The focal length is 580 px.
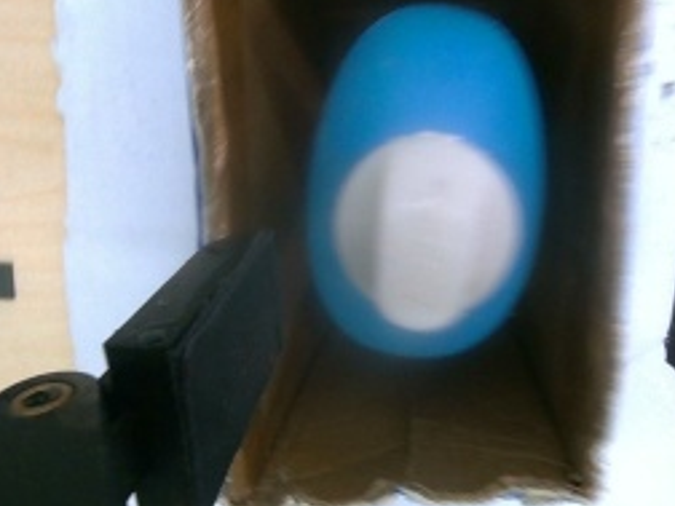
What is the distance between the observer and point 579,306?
145 mm

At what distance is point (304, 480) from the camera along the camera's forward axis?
156 millimetres

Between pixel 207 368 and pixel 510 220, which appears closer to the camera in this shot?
pixel 207 368

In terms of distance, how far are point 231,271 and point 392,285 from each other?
1.48 inches

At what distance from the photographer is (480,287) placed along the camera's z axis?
0.369 feet

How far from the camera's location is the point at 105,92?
0.973ft

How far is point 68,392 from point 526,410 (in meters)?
0.137

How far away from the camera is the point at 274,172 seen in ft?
0.562

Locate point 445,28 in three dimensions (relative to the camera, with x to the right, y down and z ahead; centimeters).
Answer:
(2.5, -5.3, 13.1)

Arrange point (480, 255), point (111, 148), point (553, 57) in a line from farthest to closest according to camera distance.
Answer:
point (111, 148), point (553, 57), point (480, 255)

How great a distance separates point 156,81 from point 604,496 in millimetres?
321

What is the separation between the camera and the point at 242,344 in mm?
86

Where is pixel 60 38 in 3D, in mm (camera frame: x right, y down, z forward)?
(-134, -105, 297)

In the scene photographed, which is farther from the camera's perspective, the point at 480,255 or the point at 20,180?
the point at 20,180

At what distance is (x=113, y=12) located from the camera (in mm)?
289

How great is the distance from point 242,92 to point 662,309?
0.250 m

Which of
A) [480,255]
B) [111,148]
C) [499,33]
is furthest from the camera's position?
[111,148]

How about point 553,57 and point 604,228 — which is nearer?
point 604,228

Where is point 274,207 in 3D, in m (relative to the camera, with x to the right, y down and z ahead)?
(-0.017, -0.013, 0.170)

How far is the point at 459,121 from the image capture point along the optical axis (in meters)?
0.115

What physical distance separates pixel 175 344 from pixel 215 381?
0.034ft

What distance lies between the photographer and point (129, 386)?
71 millimetres

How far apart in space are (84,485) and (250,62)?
0.118 meters
